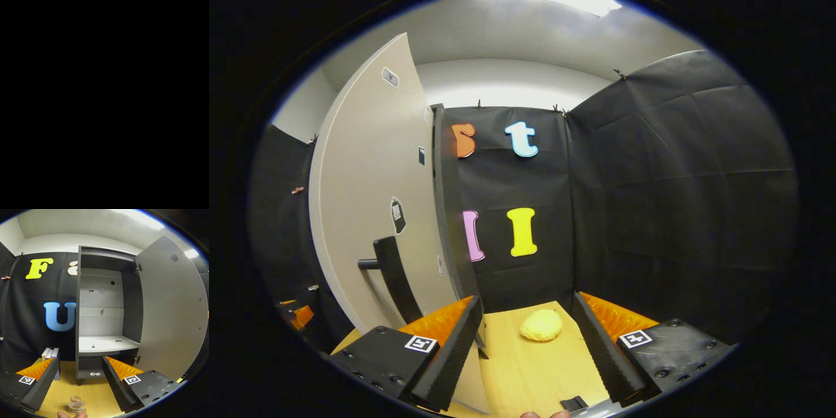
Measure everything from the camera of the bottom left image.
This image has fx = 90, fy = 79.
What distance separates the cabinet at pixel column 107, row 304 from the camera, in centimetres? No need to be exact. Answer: 74
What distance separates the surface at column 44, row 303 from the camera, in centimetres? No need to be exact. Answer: 73
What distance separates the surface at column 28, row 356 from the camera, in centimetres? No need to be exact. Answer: 63
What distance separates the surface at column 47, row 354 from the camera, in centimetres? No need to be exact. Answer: 44
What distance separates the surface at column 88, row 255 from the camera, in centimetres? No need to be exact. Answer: 45
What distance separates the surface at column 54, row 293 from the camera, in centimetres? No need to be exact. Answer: 77
